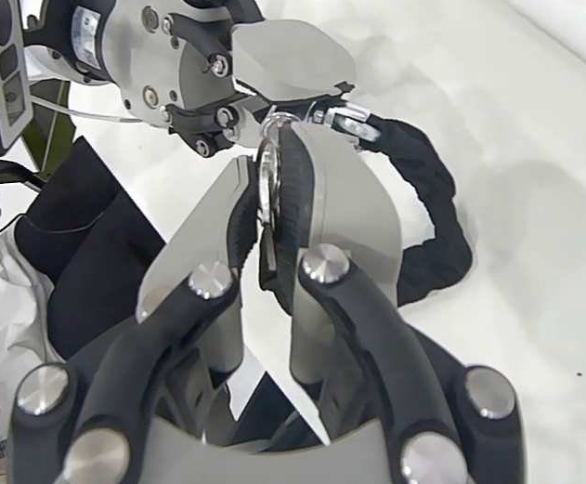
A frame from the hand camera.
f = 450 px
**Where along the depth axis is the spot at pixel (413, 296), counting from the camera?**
28.3 centimetres

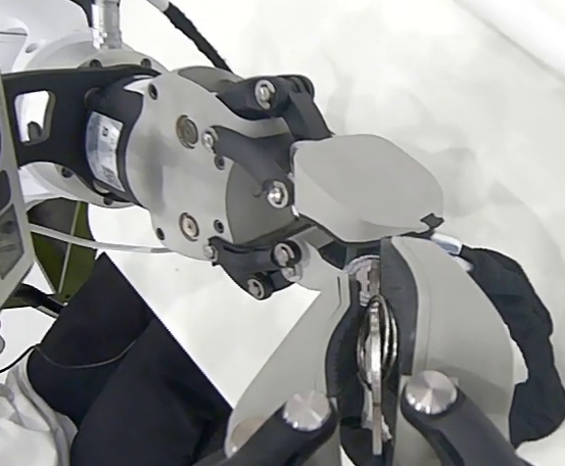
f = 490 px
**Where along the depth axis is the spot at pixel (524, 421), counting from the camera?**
21.9 centimetres

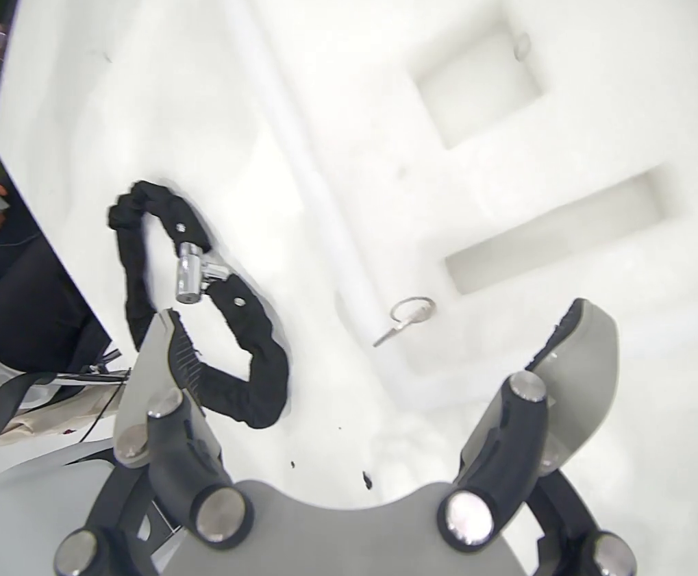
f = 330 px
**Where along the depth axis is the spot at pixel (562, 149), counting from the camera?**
13.5 centimetres

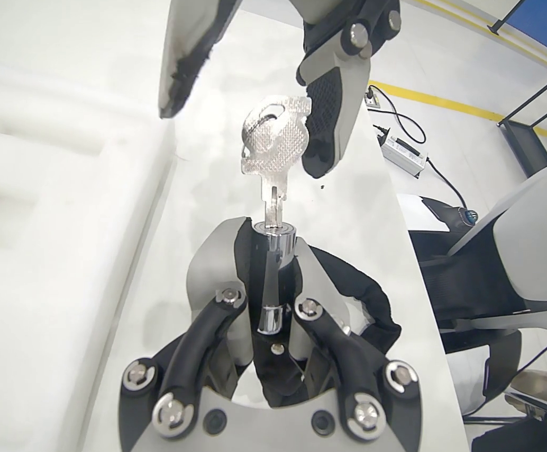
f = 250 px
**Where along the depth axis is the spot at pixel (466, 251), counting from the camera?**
64.6 centimetres

